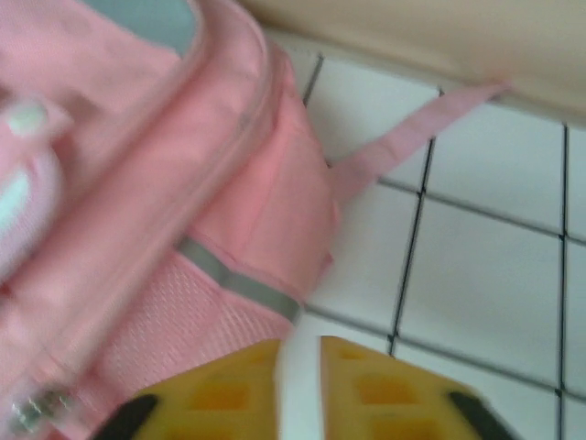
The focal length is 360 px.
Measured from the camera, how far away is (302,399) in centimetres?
19.7

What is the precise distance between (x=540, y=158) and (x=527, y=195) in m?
0.04

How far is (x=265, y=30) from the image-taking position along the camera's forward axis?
0.30m

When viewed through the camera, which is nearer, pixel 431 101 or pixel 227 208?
pixel 227 208

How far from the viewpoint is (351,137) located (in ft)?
0.87

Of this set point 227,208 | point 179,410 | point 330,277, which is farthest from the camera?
point 330,277

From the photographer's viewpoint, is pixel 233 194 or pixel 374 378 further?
pixel 233 194

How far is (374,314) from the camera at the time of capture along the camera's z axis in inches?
8.54

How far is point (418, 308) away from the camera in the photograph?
220 millimetres

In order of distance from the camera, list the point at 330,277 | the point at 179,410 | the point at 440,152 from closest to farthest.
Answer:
the point at 179,410, the point at 330,277, the point at 440,152

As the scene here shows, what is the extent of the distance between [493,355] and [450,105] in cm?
18.3

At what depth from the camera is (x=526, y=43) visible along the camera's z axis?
259mm

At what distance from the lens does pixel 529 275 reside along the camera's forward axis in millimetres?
232

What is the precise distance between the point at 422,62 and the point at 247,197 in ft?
0.65

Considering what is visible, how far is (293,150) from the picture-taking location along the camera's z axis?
206 millimetres

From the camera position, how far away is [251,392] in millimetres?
67

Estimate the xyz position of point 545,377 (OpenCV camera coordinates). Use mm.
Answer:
(148, 89, 209)

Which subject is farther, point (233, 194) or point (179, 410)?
point (233, 194)

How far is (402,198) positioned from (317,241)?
0.09 m

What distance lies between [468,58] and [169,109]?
23.0cm

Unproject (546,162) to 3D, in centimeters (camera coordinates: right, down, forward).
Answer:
(18.8, -4.5, 26.6)

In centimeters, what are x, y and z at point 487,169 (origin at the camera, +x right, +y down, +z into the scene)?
(14.1, -4.0, 26.1)
